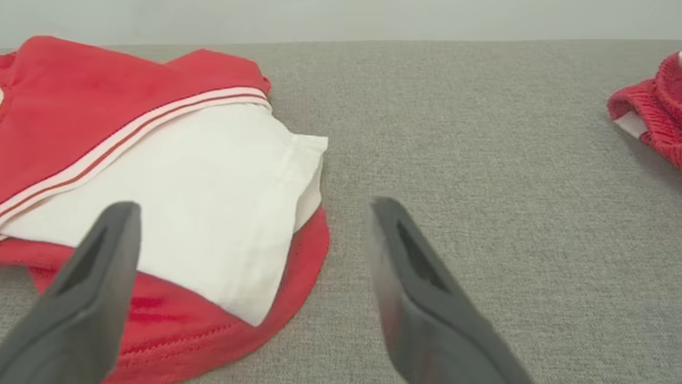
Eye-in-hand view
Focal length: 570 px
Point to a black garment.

no black garment visible

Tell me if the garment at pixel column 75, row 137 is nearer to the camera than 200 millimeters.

no

